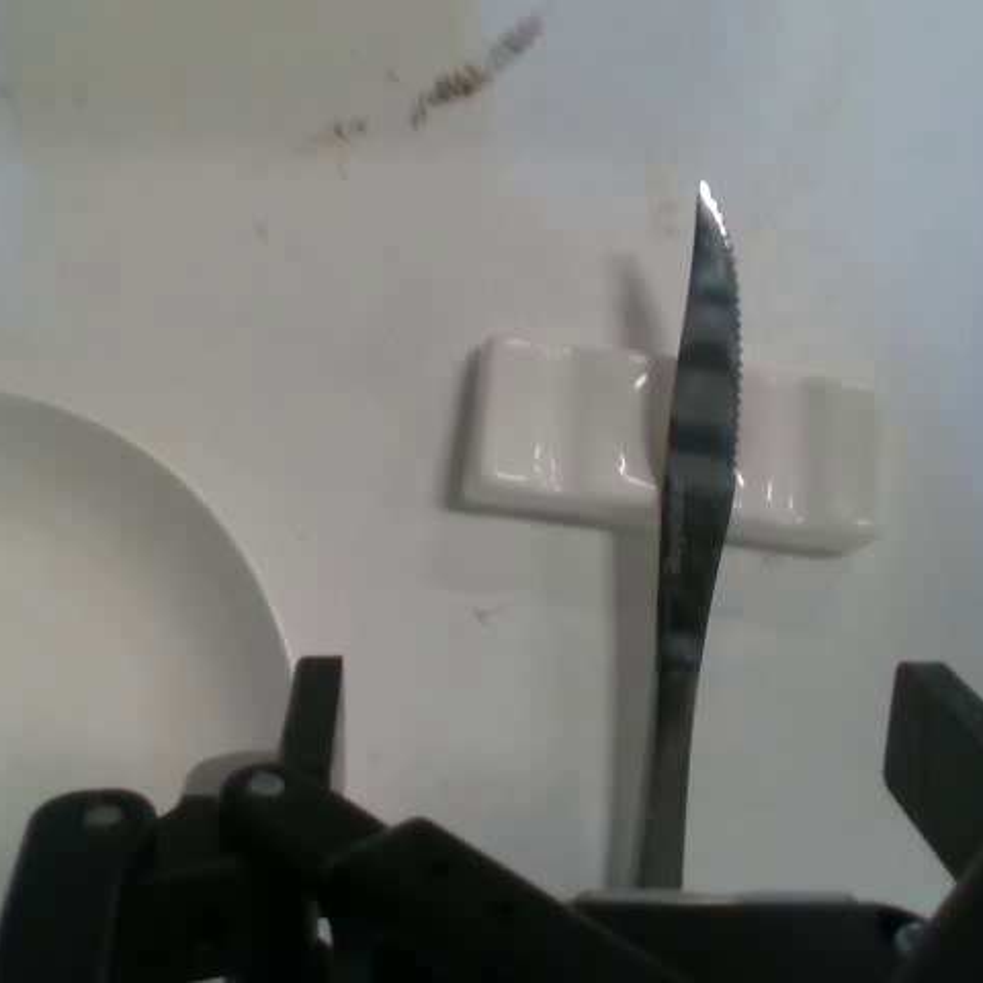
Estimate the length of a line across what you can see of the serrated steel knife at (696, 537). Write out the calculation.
Physical size ≈ 1.6 cm
Edge pixels: (660, 533), (725, 541)
Size in the image = sqrt((725 - 660)^2 + (541 - 533)^2) = 65 px
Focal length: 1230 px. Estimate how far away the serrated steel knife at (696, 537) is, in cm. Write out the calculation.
Depth = focal length * physical size / size in the image = 1230 * 1.6 / 65 = 30.3 cm
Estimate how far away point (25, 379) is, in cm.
30.7
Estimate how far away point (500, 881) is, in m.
0.106
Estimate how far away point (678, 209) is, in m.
0.324
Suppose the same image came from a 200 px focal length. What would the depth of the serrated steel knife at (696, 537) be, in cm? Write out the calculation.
Depth = focal length * physical size / size in the image = 200 * 1.6 / 65 = 4.9 cm
